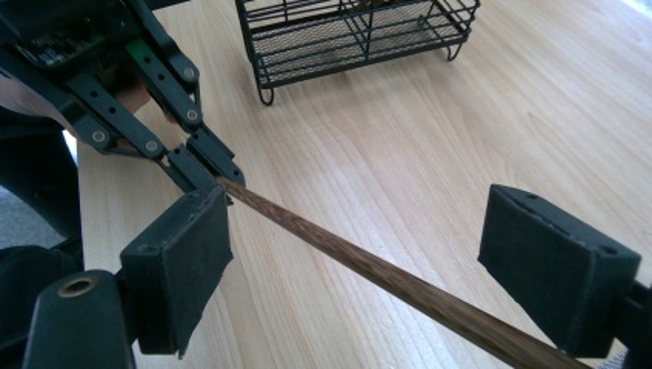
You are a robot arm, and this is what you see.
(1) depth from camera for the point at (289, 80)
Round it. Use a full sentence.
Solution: The camera is separated from the point at (289, 80) by 12in.
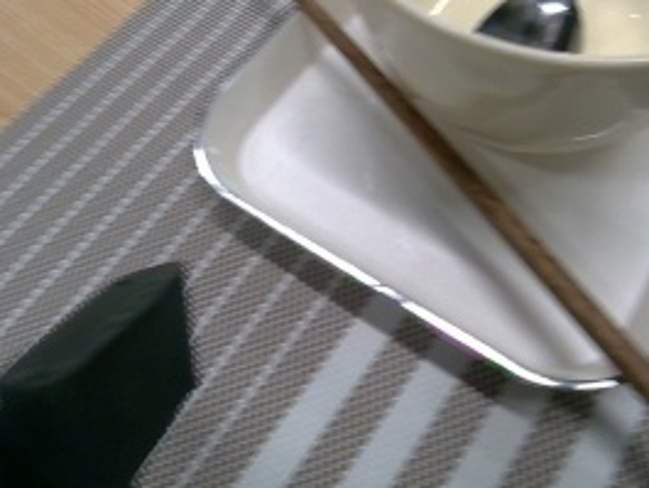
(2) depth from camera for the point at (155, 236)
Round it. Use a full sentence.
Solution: The camera is separated from the point at (155, 236) by 7in.
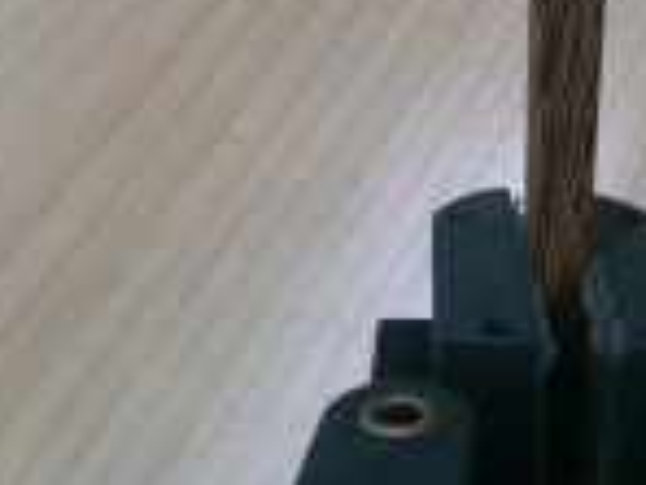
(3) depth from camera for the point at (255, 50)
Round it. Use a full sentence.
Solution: The camera is separated from the point at (255, 50) by 8in.
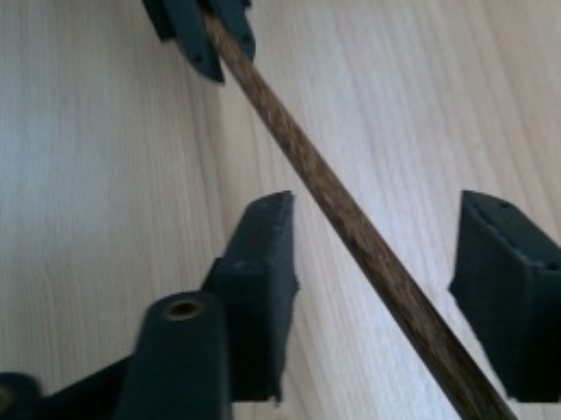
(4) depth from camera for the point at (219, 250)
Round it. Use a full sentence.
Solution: The camera is separated from the point at (219, 250) by 7in.
